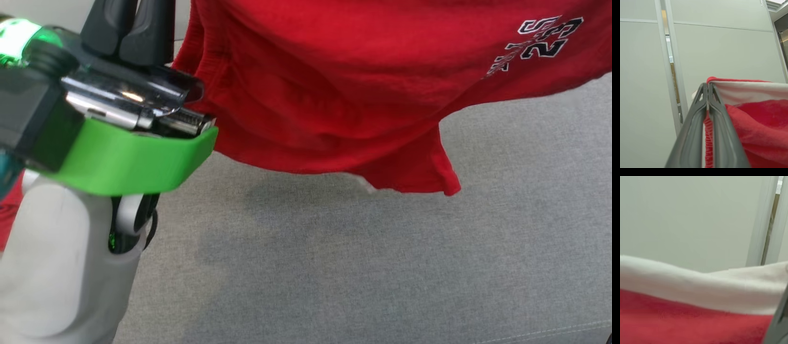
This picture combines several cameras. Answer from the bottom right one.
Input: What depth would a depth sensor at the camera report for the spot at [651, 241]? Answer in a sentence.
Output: It's roughly 852 mm from the lens.
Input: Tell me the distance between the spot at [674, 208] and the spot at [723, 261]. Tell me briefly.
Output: Estimated: 211 mm.
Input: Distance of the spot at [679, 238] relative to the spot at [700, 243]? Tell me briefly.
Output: Roughly 62 mm in a straight line.
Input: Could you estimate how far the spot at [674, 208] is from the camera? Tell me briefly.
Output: Maybe 832 mm.
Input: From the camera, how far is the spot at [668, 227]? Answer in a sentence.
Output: I'd estimate 834 mm.
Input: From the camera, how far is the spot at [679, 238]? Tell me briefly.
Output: About 815 mm.
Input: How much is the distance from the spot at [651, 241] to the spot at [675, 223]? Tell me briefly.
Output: roughly 85 mm
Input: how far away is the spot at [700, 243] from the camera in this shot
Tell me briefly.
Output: Somewhere near 787 mm.
